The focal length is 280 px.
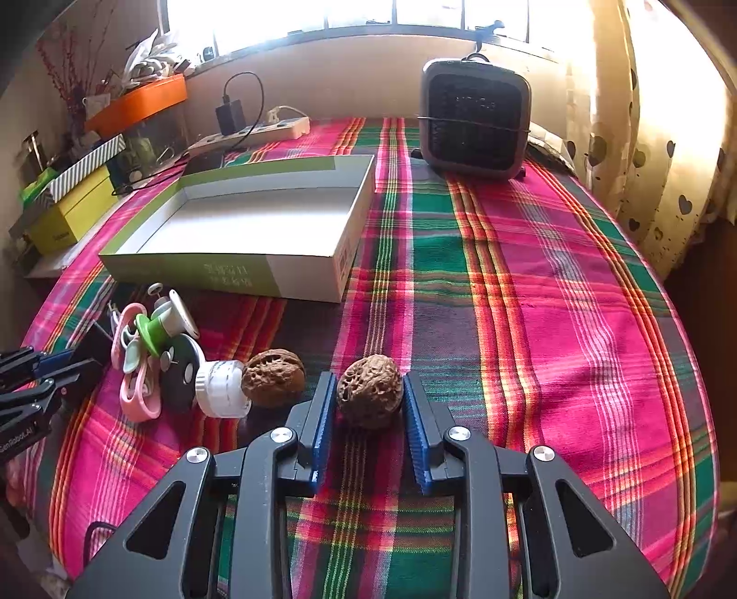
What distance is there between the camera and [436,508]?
3.63 inches

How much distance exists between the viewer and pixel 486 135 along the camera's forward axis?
22.8cm

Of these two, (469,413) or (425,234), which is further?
(425,234)

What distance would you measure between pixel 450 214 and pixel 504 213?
55mm

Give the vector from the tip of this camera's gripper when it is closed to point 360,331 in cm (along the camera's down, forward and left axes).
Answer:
(-2.5, 2.4, 0.4)

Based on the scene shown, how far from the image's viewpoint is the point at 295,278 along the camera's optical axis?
15.6 centimetres

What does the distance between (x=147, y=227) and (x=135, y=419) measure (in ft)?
0.74

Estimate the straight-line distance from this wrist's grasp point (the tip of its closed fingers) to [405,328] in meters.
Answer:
0.04

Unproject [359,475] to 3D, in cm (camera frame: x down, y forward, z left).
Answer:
(7.0, 10.4, 0.3)

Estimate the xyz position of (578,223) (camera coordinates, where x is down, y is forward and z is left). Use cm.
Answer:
(-8.8, 22.0, -21.7)

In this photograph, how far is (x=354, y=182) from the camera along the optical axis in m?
0.25

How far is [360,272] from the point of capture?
0.18 meters

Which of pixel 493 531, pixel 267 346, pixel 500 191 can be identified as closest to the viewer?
pixel 493 531

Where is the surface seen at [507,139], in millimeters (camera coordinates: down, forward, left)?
(-170, 222, -141)

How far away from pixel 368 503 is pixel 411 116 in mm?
640

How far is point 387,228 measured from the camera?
0.21 meters

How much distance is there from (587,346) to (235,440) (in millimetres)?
202

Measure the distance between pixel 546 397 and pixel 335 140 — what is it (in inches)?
17.00

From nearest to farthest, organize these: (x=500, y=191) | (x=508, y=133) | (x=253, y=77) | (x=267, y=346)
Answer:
(x=267, y=346), (x=508, y=133), (x=500, y=191), (x=253, y=77)

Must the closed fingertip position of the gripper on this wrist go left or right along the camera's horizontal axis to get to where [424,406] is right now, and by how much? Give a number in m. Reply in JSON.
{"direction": "right", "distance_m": 0.019}

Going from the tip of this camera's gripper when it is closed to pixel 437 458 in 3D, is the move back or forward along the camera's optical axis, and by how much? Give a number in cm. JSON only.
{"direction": "back", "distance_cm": 6.0}

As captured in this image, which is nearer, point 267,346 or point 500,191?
point 267,346

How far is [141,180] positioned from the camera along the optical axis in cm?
41.7

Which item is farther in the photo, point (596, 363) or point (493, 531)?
point (596, 363)

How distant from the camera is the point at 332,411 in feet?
0.34

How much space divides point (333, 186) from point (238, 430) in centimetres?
22.8

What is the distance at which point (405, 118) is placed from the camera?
0.48 m
